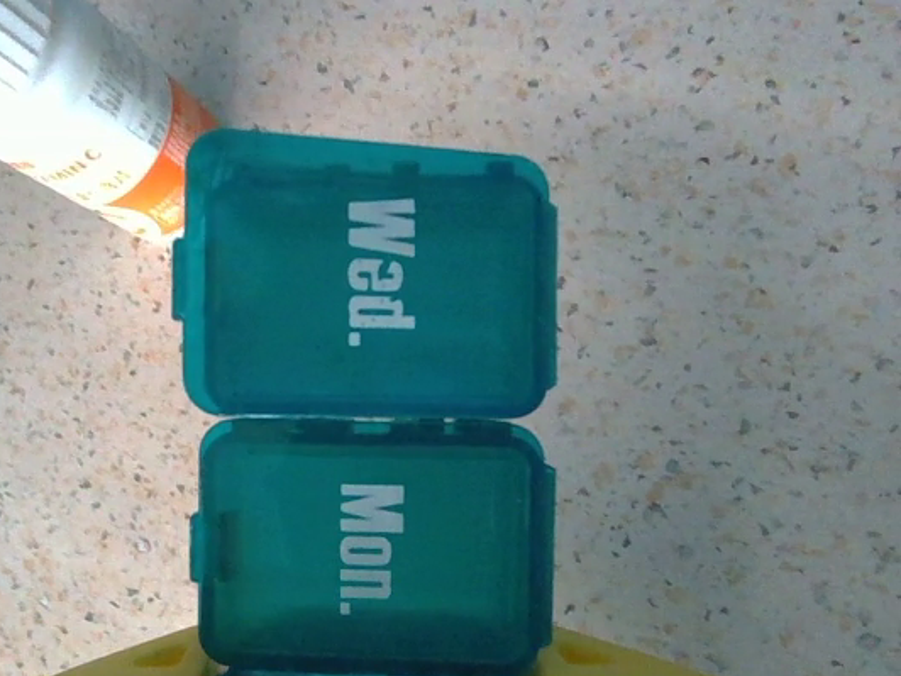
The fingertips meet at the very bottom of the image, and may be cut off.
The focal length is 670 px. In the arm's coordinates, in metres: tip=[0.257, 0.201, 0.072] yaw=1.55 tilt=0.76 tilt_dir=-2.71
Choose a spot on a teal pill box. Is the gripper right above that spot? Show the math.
Teal pill box: pixel (370, 441)
Where the gripper would land: (373, 659)
Gap right in the picture ≈ 0.010 m
Gap up in the picture ≈ 0.026 m
Picture right, in the arm's axes = (cos(yaw), sin(yaw)) = (cos(1.55), sin(1.55)) = (0.021, 1.000)
Picture up, in the arm's axes = (-sin(yaw), cos(yaw)) = (-1.000, 0.021)
Move = gap right × picture right + gap up × picture up = 0.010 × (0.021, 1.000) + 0.026 × (-1.000, 0.021) = (-0.026, 0.011) m
New position = tip + move = (0.257, 0.201) + (-0.026, 0.011) = (0.231, 0.212) m
Length of the move = √((-0.026)² + 0.011²) = 0.028 m
Lined up (within 0.02 m)? 0.028 ≥ 0.02, so no
